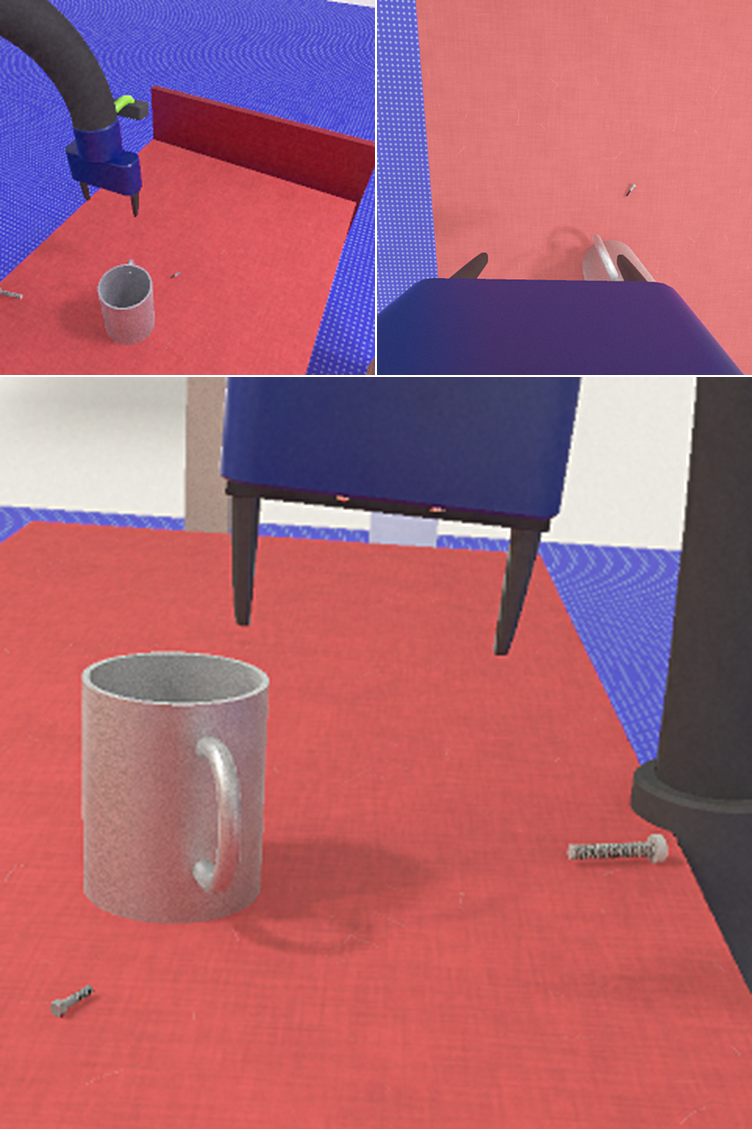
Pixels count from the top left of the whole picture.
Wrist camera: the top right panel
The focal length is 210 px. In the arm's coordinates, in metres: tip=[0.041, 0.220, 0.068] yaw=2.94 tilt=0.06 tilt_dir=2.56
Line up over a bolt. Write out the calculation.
Bolt: pixel (631, 189)
Going straight down, the gripper lands at: (553, 204)
Error right in the picture ≈ 0.110 m
Error up in the picture ≈ 0.025 m
Picture right, in the arm's axes = (cos(yaw), sin(yaw)) = (cos(2.94), sin(2.94)) = (-0.980, 0.200)
Picture up, in the arm's axes = (-sin(yaw), cos(yaw)) = (-0.200, -0.980)
Move = error right × picture right + error up × picture up = 0.110 × (-0.980, 0.200) + 0.025 × (-0.200, -0.980) = (-0.113, -0.002) m
Target = tip + move = (0.041, 0.220) + (-0.113, -0.002) = (-0.072, 0.218) m
Distance to move = √((-0.113)² + (-0.002)²) = 0.113 m
Lined up to begin with (within 0.02 m)? 0.113 ≥ 0.02, so no
